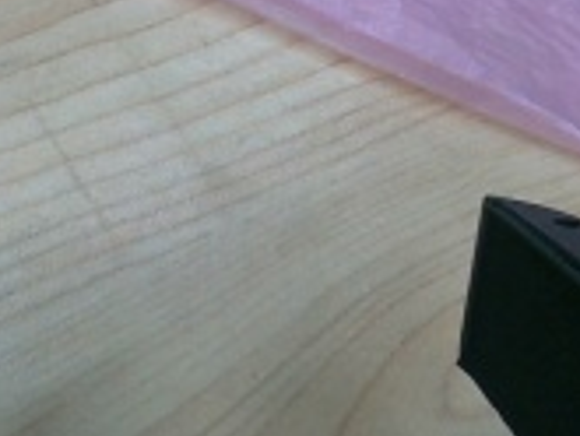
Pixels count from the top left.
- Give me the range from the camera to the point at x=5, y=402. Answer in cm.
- 11 cm
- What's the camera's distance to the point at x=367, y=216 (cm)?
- 14 cm
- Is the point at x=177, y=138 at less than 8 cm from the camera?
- No
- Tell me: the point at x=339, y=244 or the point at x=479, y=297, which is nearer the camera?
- The point at x=479, y=297
